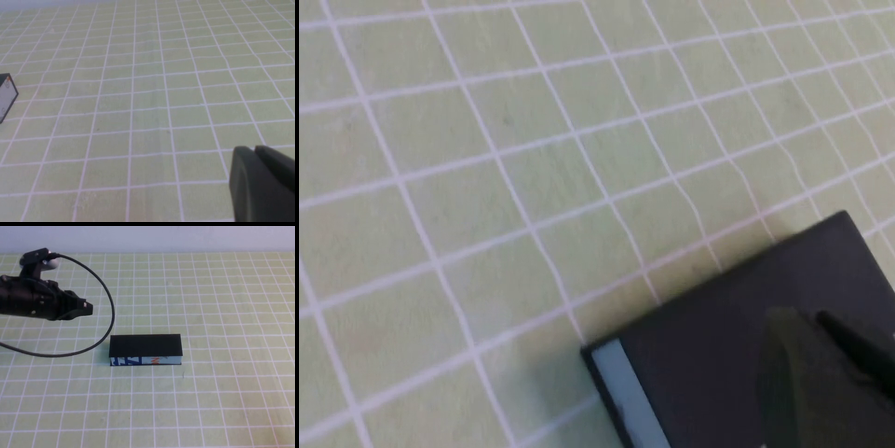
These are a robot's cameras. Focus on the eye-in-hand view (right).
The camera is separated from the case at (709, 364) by 24.4 cm.
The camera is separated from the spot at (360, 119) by 25.0 cm.
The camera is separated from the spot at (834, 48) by 43.2 cm.
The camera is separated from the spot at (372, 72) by 26.0 cm.
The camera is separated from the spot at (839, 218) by 31.1 cm.
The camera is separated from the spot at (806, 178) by 36.2 cm.
